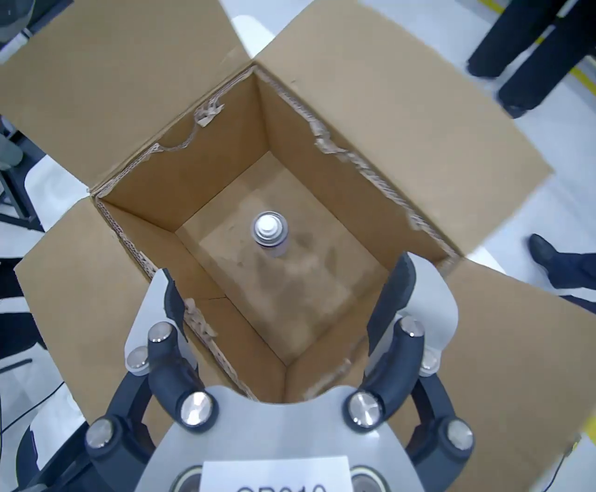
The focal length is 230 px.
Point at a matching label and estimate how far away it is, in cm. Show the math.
Location: (275, 475)
Edges: (202, 473), (350, 473)
Apparent size = 350 − 202 = 148 px
Physical size ≈ 3.2 cm
Depth = focal length × physical size / apparent size = 230 × 3.2 / 148 = 5.0 cm
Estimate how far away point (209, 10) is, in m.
0.198
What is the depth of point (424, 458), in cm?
5.9
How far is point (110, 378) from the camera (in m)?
0.197
